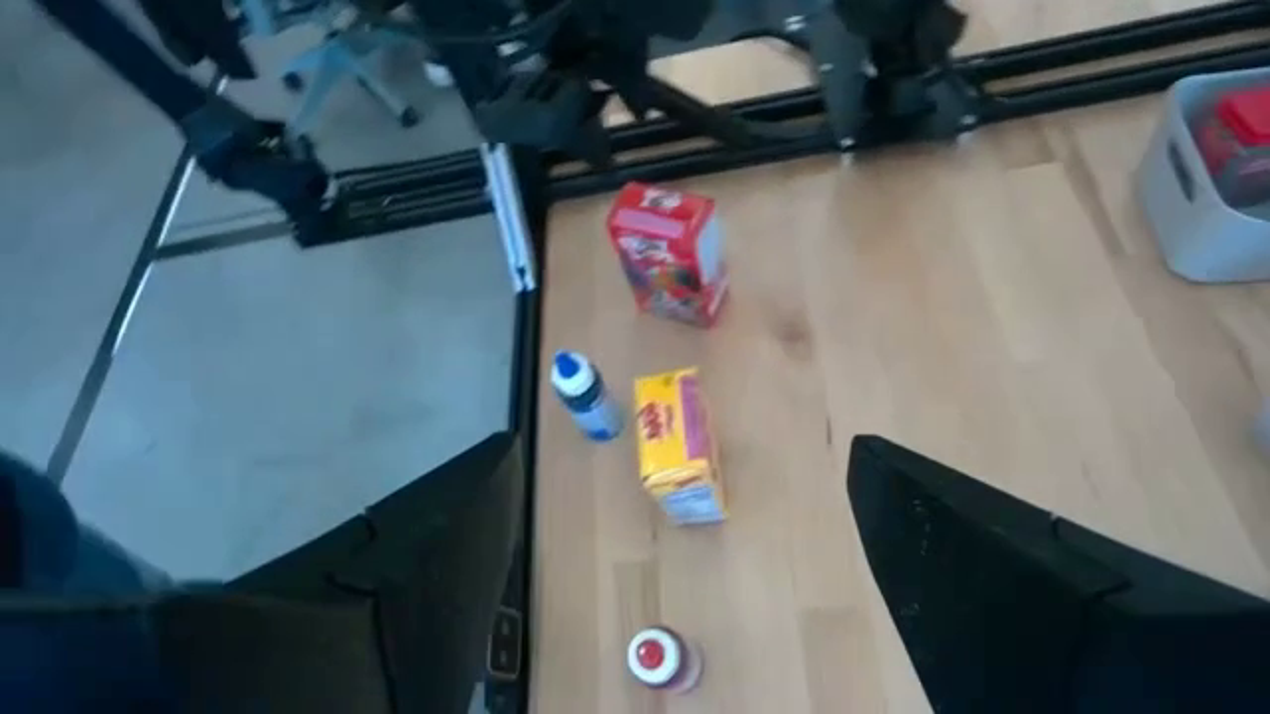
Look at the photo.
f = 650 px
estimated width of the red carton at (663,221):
9.2 centimetres.
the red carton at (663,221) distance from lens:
46.7 centimetres.
